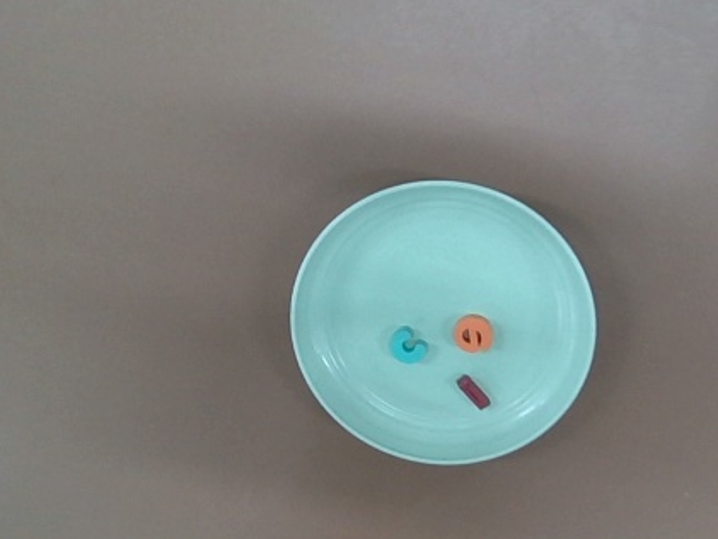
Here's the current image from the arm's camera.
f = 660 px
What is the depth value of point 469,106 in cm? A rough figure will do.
About 40 cm.

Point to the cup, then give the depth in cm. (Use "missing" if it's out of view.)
missing

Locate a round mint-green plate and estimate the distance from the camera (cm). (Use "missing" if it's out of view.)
369,273, 44 cm

